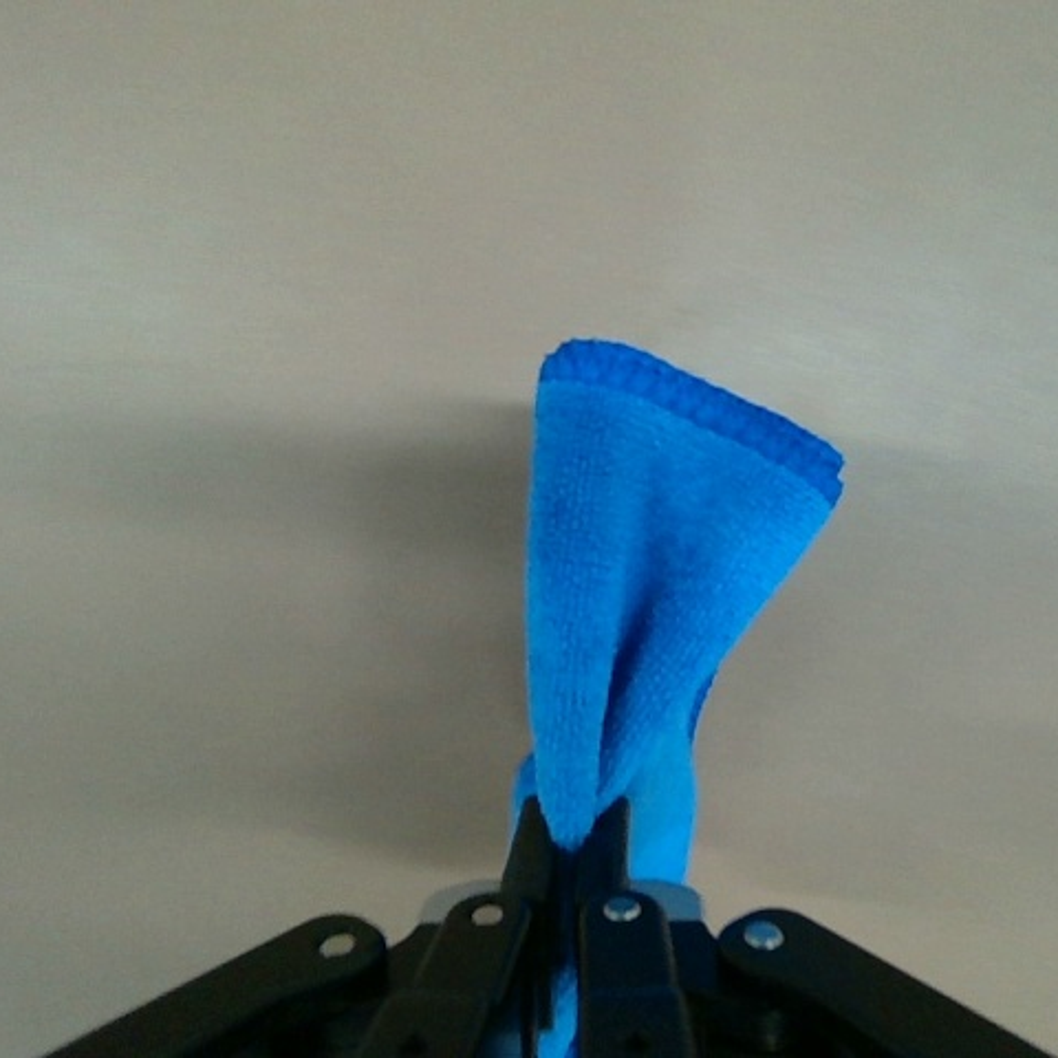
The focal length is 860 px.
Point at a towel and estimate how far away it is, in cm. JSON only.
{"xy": [677, 501], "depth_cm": 15.0}
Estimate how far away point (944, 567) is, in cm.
28.0
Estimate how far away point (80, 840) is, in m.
0.30
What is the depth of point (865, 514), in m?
0.28
